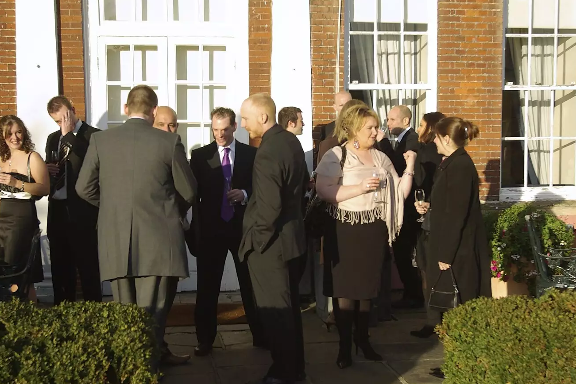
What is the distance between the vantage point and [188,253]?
8354mm

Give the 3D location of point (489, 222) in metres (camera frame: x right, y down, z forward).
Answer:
(2.01, 0.30, 7.41)

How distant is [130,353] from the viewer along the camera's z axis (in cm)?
324

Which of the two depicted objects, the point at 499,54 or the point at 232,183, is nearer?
the point at 232,183

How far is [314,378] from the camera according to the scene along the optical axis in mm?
5298

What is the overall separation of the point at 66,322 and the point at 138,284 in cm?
129

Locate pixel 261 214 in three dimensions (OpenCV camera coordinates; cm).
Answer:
(-17, 15, 483)

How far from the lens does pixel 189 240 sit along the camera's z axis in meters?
5.79

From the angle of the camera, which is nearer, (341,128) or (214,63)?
(341,128)

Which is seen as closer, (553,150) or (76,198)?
(76,198)

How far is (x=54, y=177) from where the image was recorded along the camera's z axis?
20.4 ft

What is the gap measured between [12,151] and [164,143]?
6.92 ft

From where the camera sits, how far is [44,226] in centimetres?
762

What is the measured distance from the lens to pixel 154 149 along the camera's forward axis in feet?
14.9

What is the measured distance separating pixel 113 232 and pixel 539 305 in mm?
2480

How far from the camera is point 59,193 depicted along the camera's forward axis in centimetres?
623

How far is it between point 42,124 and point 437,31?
14.3ft

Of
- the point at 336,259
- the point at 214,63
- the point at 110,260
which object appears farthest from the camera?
the point at 214,63

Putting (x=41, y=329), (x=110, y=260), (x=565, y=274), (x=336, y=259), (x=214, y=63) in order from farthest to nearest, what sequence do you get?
(x=214, y=63) → (x=565, y=274) → (x=336, y=259) → (x=110, y=260) → (x=41, y=329)

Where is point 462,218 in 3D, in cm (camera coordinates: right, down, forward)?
(124, 19, 529)

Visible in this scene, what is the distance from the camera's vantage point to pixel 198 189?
5811mm

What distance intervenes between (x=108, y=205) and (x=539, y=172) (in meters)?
6.02

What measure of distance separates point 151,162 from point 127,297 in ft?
2.89
